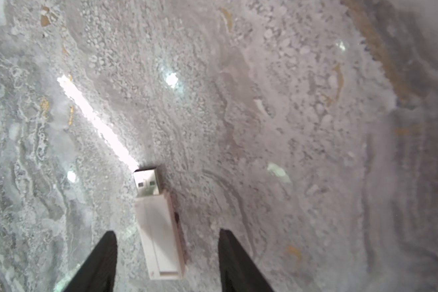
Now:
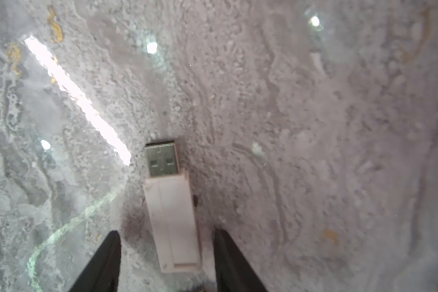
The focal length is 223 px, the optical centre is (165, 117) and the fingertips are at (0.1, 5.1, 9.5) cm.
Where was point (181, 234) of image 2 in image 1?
[163, 245]
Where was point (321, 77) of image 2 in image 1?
[264, 117]
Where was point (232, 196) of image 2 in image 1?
[206, 214]
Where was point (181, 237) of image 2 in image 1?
[164, 247]
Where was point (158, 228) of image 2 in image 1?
[145, 239]
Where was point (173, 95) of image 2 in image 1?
[154, 132]
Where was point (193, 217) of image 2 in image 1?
[173, 230]
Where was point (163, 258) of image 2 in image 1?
[150, 266]
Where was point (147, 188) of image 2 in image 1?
[135, 205]
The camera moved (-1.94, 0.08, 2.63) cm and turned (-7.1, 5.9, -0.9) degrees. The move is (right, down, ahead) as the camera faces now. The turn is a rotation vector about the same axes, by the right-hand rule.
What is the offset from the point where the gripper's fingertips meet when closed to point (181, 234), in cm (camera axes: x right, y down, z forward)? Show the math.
In image 1: (163, 245)
Lens distortion: small
With the camera's turn undone = (163, 245) rotated by (7.1, -5.9, 0.9) degrees = (139, 211)
Shift in x = 139 - 181 = -42 px
Pixels from centre = 139 - 165 = -26 px
Depth = (focal length * move right - pixels from centre * move ahead) / shift = (223 * (-1.94) - (-26) * 2.63) / (-42) = (-432.62 - (-68.38)) / (-42) = -364.24 / (-42) = 8.7 cm
Right of the camera ~ 0.6 cm
Down from the camera ~ 4.3 cm
From the fingertips = (right, down, depth) - fingertips = (0.6, 4.3, 8.7) - (0.1, 5.1, 9.5) = (0.5, -0.8, -0.8) cm
If I closed now, would that point be between the fingertips? maybe
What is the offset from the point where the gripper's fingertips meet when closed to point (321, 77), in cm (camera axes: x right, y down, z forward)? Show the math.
In image 1: (264, 117)
Lens distortion: small
With the camera's turn undone = (264, 117) rotated by (7.1, -5.9, 0.9) degrees = (238, 91)
Shift in x = 238 - 321 = -83 px
Pixels from centre = 238 - 165 = 73 px
Depth = (focal length * move right - pixels from centre * move ahead) / shift = (223 * (-1.94) - 73 * 2.63) / (-83) = (-432.62 - 191.99) / (-83) = -624.61 / (-83) = 7.5 cm
Right of the camera ~ 5.3 cm
Down from the camera ~ -1.2 cm
From the fingertips = (right, down, depth) - fingertips = (5.3, -1.2, 7.5) - (0.1, 5.1, 9.5) = (5.2, -6.3, -2.0) cm
If I closed now, would that point be between the fingertips? no
